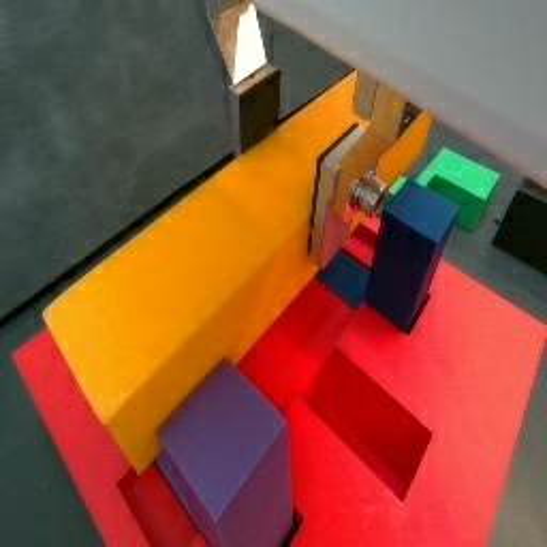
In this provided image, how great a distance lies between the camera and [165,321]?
0.099 m

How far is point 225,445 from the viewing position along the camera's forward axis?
101 millimetres

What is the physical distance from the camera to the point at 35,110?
293 millimetres

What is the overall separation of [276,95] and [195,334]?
83 millimetres

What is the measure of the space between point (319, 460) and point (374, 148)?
113 millimetres

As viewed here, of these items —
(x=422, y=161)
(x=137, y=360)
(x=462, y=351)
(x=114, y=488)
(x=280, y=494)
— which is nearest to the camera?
(x=137, y=360)

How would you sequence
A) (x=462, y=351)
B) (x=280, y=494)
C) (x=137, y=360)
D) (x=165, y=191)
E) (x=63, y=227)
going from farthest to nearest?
(x=165, y=191)
(x=63, y=227)
(x=462, y=351)
(x=280, y=494)
(x=137, y=360)

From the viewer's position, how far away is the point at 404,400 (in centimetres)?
17.9

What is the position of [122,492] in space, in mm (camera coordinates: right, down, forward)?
(-69, 78, 159)

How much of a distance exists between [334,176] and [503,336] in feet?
0.536

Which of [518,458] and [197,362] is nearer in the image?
[197,362]

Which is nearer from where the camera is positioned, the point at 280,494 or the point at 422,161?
the point at 280,494

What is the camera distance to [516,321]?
20.7 cm

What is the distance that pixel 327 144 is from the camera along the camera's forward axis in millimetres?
145

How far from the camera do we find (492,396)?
18.0 cm

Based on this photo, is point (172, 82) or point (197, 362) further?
point (172, 82)

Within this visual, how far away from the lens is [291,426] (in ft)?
0.563

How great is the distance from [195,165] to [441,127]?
331 millimetres

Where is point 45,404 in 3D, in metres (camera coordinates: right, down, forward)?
(-0.118, 0.052, 0.177)

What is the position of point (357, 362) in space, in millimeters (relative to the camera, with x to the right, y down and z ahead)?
(52, 37, 192)

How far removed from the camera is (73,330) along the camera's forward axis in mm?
97

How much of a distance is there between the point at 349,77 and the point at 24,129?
27.8cm

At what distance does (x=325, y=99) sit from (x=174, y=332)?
11.7cm
